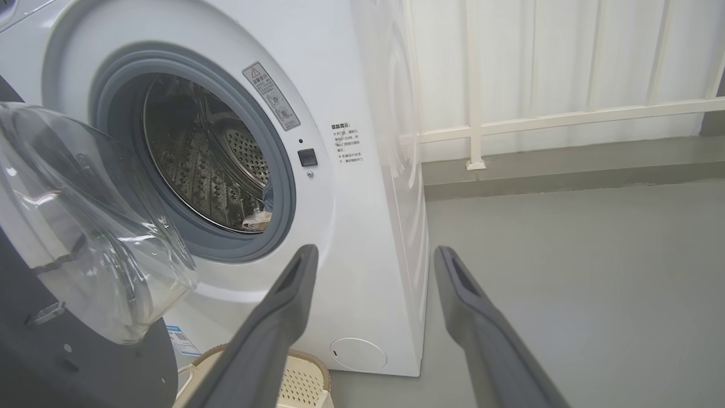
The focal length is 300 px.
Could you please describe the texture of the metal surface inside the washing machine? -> The metal surface is dotted with many small holes.
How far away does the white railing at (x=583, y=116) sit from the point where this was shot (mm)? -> Approximately 1070 millimeters.
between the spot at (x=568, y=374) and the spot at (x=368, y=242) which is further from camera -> The spot at (x=568, y=374).
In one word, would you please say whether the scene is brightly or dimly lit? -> Brightly.
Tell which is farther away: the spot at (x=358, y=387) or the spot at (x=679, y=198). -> The spot at (x=679, y=198).
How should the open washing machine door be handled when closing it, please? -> Please swing it gently on its hinge and press it until it latches, making sure nothing is caught in the opening.
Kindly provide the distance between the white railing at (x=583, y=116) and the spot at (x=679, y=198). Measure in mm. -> Approximately 409 millimeters.
